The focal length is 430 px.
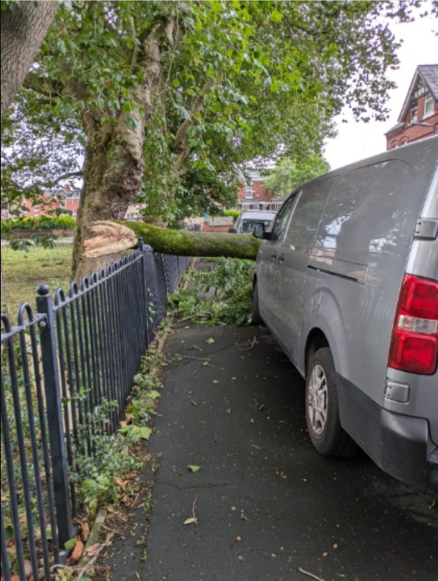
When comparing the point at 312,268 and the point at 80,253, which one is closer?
the point at 312,268

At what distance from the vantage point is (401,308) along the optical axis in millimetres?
2113

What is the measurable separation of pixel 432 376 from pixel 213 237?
547 centimetres

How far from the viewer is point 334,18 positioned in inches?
388

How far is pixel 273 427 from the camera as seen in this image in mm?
3766

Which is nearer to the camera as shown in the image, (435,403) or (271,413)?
(435,403)

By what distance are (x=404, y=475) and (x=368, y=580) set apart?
57 cm

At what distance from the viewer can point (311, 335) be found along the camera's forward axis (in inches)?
139

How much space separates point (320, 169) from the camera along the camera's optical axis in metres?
55.4

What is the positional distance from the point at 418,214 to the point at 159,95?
6.01 meters

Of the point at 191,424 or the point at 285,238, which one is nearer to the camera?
the point at 191,424

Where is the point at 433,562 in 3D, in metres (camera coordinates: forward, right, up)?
(2.31, 1.16, -1.47)

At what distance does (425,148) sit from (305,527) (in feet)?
7.47

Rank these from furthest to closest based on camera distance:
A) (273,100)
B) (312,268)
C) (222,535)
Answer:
(273,100) → (312,268) → (222,535)

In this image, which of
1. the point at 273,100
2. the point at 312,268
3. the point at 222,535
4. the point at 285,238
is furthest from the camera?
the point at 273,100

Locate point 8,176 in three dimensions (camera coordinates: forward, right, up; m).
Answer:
(4.96, -2.45, 1.33)

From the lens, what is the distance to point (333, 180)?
11.9 ft

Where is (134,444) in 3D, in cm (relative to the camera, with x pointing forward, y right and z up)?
(345, -68, -125)

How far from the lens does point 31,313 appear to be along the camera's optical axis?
6.37 ft

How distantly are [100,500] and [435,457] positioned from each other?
199 centimetres

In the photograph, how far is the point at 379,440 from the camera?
88.8 inches

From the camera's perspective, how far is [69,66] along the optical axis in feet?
19.8

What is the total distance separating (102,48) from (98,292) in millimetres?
4253
